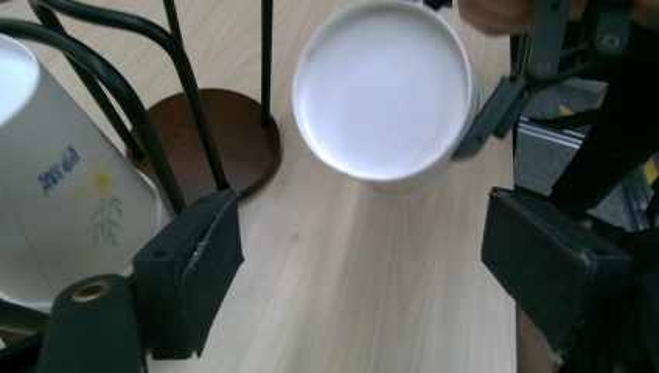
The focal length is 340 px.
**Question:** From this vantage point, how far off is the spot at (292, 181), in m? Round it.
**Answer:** 0.25

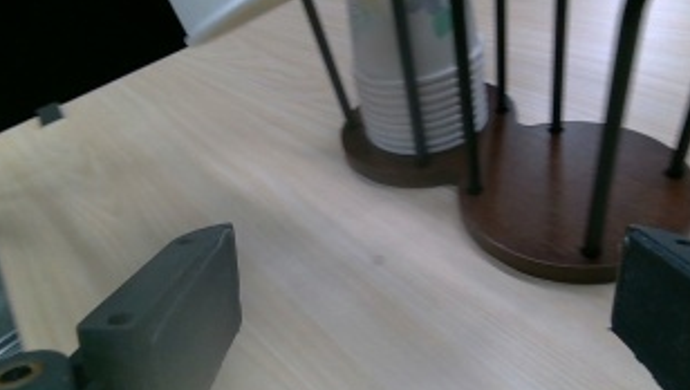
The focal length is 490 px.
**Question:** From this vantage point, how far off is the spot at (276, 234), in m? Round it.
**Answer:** 0.26

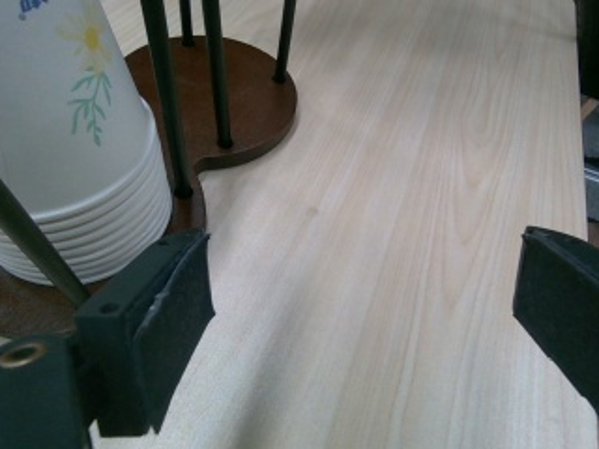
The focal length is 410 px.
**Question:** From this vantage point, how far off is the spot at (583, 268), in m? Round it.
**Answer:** 0.07

